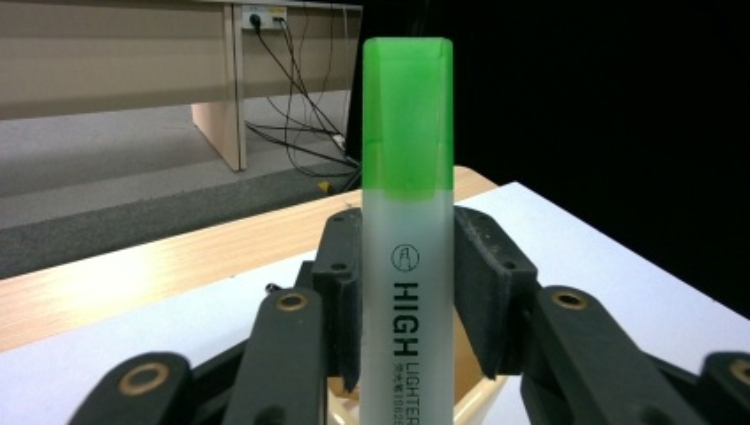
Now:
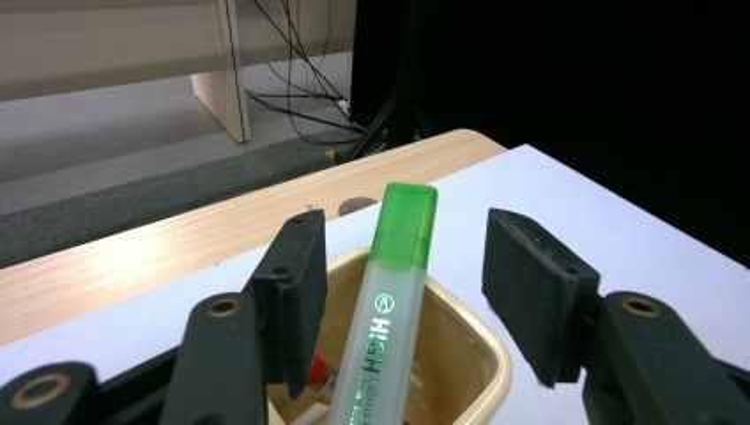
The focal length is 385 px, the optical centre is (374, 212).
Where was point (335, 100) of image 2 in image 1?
[331, 134]
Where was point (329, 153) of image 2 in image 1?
[323, 185]
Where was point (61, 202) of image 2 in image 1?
[52, 221]
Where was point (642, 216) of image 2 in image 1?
[619, 250]
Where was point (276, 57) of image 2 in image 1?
[277, 91]
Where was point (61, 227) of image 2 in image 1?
[49, 246]
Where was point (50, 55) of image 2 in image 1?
[60, 79]
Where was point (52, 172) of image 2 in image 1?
[45, 191]
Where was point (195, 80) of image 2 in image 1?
[195, 109]
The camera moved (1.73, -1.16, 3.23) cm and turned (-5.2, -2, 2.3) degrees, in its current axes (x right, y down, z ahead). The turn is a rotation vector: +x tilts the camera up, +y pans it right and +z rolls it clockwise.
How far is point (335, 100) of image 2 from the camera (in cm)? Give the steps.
In image 1: (331, 134)
Lens distortion: small
Corrected for the turn = (331, 134) rotated by (5.2, 2, -2.3) degrees = (340, 99)
Shift in x = 340 − 335 = 5 px, too small to triangulate
Depth ≈ 202.7 cm
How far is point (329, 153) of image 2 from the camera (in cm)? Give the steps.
In image 1: (323, 185)
Lens distortion: small
Corrected for the turn = (323, 185) rotated by (5.2, 2, -2.3) degrees = (334, 152)
Shift in x = 334 − 329 = 5 px, too small to triangulate
Depth ≈ 166.5 cm
